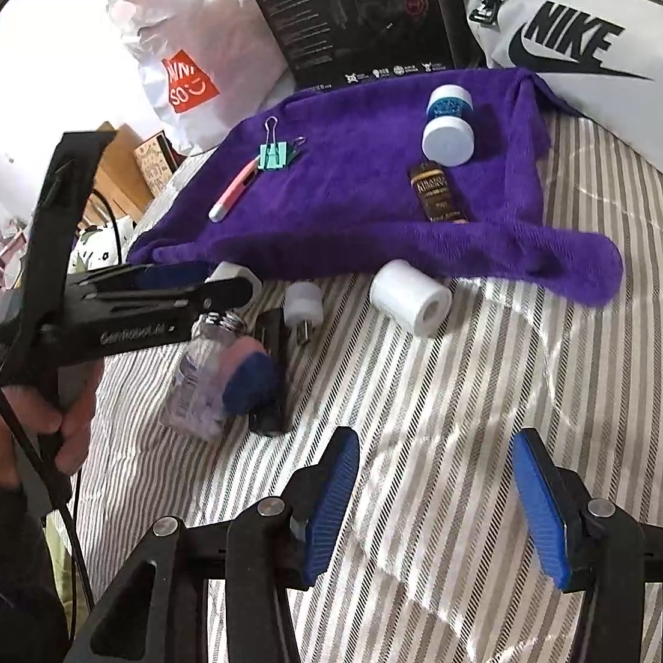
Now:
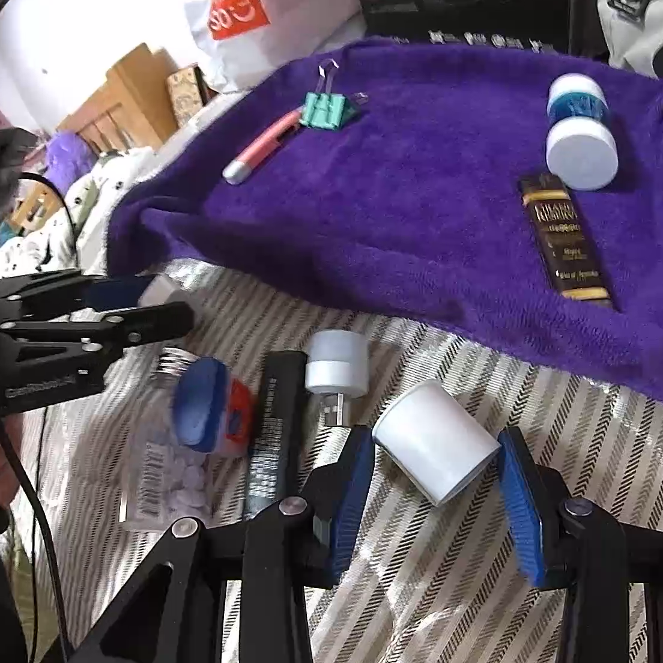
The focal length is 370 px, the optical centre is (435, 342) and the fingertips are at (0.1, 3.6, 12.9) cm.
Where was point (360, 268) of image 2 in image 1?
[312, 246]
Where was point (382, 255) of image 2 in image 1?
[325, 235]
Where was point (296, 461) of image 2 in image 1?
[283, 376]
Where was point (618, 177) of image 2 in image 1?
[477, 150]
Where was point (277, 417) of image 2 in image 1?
[267, 348]
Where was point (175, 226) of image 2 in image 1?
[180, 254]
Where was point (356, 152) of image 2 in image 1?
[301, 182]
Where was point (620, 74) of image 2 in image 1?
[484, 73]
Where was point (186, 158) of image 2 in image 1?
[174, 210]
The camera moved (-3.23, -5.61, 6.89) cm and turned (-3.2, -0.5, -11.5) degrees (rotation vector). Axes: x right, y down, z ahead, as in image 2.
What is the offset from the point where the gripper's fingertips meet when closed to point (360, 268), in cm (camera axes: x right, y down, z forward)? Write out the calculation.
In image 1: (312, 246)
Lens distortion: too large to triangulate
Depth by eye ≈ 12.6 cm
Right of the camera = (x - centre x) · depth / focal length = (360 - 435) · 12.6 / 370 = -2.6 cm
Down from the camera = (y - centre y) · depth / focal length = (268 - 342) · 12.6 / 370 = -2.5 cm
Offset = (right, down, depth) - fingertips = (-2.6, -2.5, 12.6) - (0.1, 3.6, 12.9) = (-2.7, -6.1, -0.3) cm
Between the fingers? no
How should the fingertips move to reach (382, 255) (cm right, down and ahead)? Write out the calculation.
In image 1: (325, 235)
Lens distortion: too large to triangulate
Depth by eye ≈ 12.3 cm
Right of the camera = (x - centre x) · depth / focal length = (382 - 435) · 12.3 / 370 = -1.8 cm
Down from the camera = (y - centre y) · depth / focal length = (255 - 342) · 12.3 / 370 = -2.9 cm
Offset = (right, down, depth) - fingertips = (-1.8, -2.9, 12.3) - (0.1, 3.6, 12.9) = (-1.9, -6.5, -0.6) cm
Between the fingers? no
